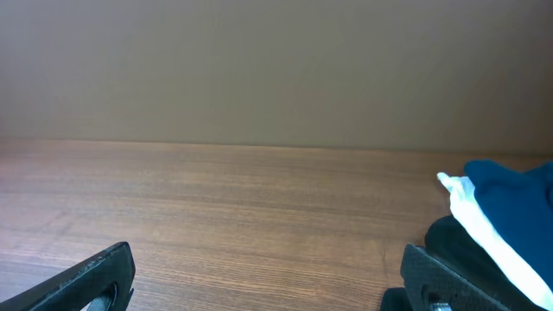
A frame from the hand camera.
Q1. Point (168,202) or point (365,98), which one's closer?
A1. point (168,202)

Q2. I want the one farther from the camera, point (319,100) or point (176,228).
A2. point (319,100)

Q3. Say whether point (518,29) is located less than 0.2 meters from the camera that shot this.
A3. no

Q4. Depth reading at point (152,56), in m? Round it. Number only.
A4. 0.58

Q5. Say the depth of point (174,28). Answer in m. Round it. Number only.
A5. 0.55

